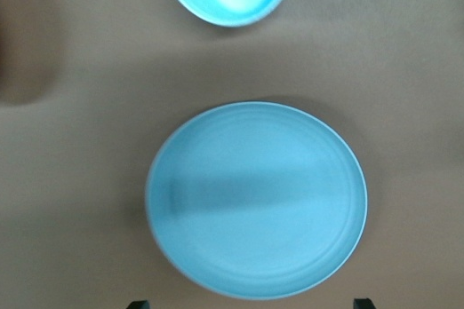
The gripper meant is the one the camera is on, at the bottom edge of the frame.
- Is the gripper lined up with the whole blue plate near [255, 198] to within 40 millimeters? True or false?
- true
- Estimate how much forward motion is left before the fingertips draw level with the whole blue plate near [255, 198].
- 17.1 centimeters
